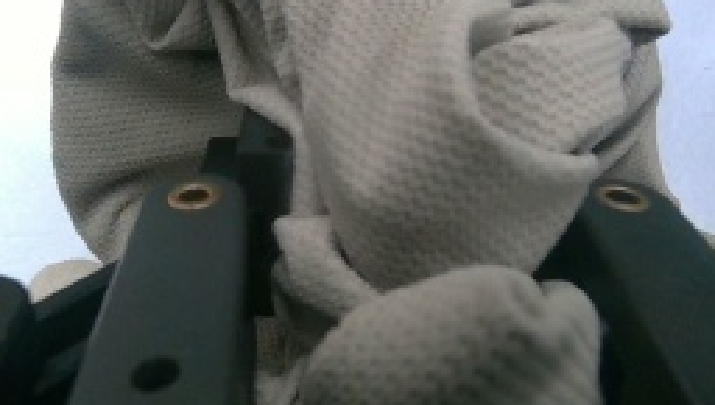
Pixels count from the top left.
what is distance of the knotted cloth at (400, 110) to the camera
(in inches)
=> I'd say 2.8 inches.
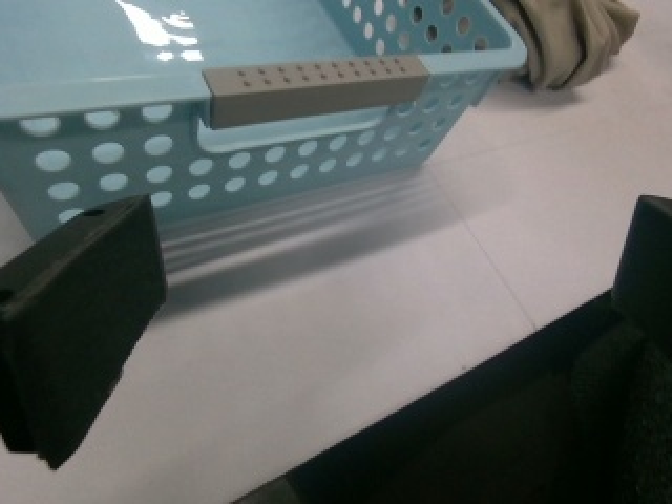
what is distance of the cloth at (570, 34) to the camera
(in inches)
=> I'd say 11.6 inches.
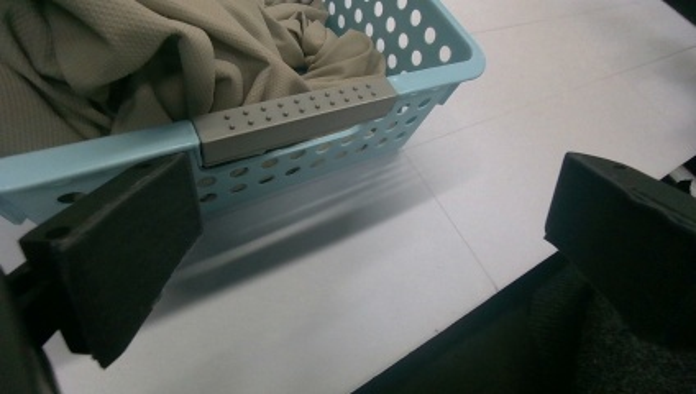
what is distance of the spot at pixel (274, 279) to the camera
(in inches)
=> I'd say 7.0 inches.
